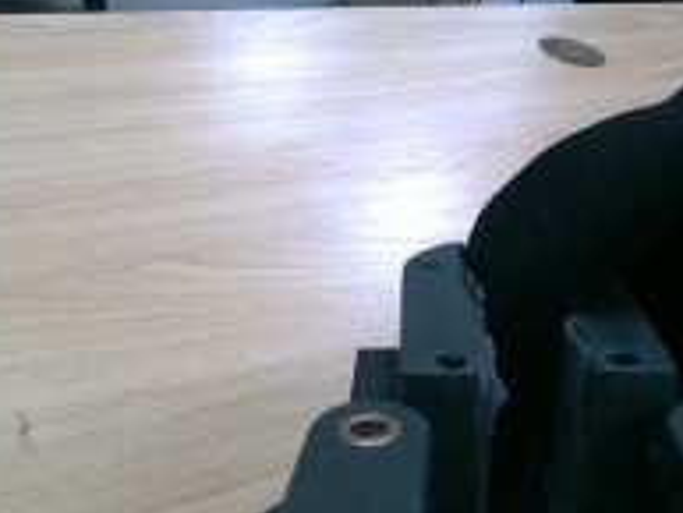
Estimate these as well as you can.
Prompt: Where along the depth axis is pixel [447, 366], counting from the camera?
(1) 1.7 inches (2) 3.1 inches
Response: 2

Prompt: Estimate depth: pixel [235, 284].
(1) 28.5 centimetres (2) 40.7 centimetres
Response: 1

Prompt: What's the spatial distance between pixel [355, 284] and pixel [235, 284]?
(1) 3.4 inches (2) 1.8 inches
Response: 2

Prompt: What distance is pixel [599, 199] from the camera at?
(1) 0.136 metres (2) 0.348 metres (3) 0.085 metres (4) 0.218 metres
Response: 3

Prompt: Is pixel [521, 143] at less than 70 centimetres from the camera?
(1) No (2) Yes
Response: 2

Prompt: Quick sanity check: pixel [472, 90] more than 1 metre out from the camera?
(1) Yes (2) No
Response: 2

